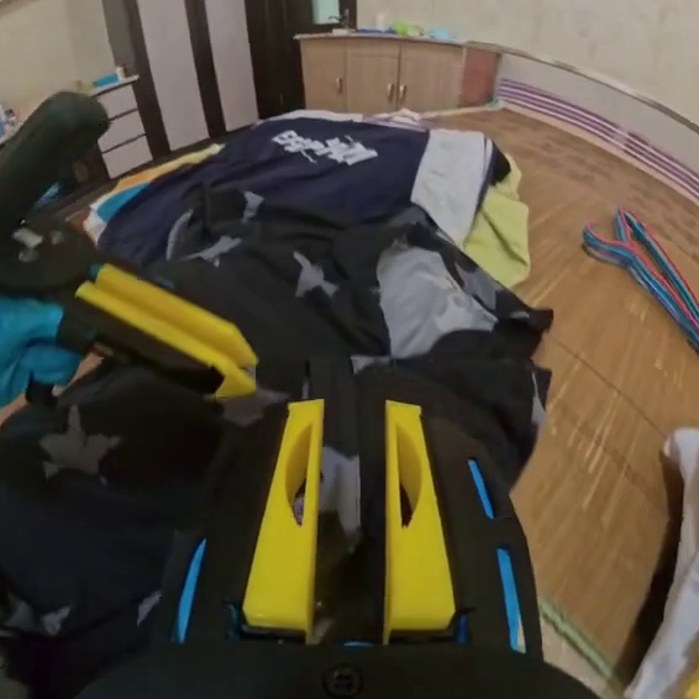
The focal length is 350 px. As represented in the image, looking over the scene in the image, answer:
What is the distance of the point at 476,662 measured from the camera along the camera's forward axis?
0.038 metres

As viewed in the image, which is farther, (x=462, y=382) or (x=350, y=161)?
(x=350, y=161)

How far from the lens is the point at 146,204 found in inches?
21.33

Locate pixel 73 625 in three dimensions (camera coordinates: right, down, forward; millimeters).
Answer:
(-202, 188, 145)

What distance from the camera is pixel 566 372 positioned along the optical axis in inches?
13.85

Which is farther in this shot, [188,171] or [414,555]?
[188,171]

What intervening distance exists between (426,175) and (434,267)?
205mm

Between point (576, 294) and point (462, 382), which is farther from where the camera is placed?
point (576, 294)

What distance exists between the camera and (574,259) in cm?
52.1

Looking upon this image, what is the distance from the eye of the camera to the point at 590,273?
500 mm

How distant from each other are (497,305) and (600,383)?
155 millimetres

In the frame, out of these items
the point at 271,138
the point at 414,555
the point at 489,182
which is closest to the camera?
the point at 414,555

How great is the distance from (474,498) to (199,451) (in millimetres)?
239

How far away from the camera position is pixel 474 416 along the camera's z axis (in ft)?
0.842

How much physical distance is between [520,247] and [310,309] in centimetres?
33.2

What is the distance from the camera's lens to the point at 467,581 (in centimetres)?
5.7

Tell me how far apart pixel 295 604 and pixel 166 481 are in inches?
9.08

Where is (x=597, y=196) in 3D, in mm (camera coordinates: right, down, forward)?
(675, -446, 783)

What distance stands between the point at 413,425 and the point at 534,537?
0.226 meters

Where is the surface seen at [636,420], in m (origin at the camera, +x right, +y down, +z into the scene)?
(0.333, 0.066, 0.315)

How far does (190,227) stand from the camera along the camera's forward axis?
1.309 ft

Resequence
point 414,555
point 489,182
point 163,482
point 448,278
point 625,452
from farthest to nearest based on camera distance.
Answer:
1. point 489,182
2. point 448,278
3. point 625,452
4. point 163,482
5. point 414,555

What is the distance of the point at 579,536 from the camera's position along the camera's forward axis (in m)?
0.232
